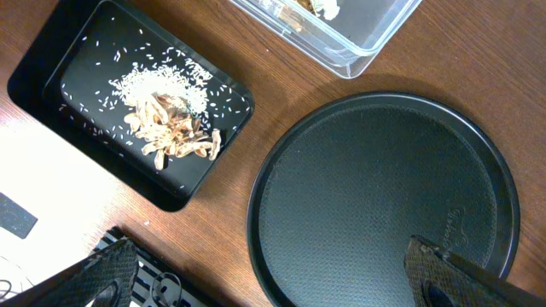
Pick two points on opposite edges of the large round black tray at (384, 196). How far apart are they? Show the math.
True span: about 35.7 cm
Edges: (250, 199), (517, 199)
Span in the image = 517 - 250 = 267 px
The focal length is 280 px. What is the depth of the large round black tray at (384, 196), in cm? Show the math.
Depth = focal length * true span / span in the image = 280 * 35.7 / 267 = 37.4 cm
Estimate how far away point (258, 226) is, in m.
0.39
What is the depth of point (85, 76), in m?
0.38
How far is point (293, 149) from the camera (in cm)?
38.2
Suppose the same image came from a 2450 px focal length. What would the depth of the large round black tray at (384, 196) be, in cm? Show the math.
Depth = focal length * true span / span in the image = 2450 * 35.7 / 267 = 327.6 cm
